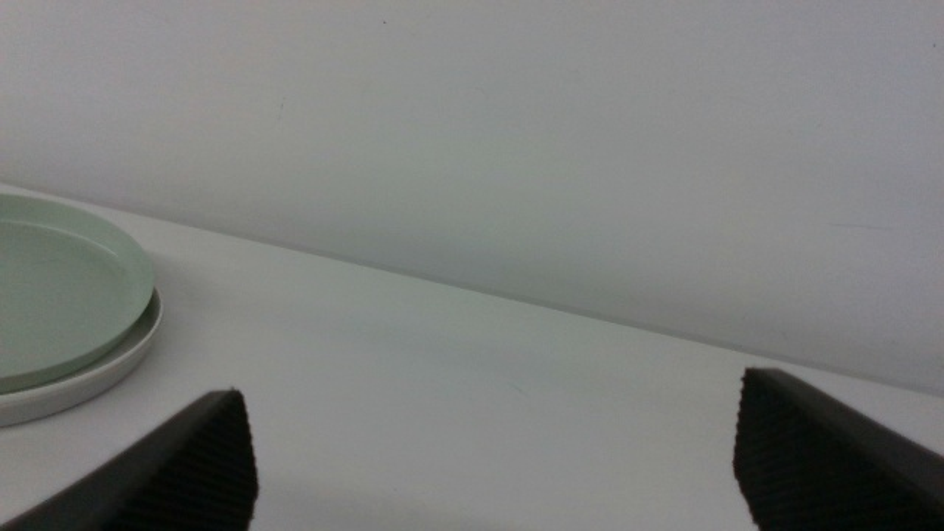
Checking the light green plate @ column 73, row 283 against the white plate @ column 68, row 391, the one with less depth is the white plate.
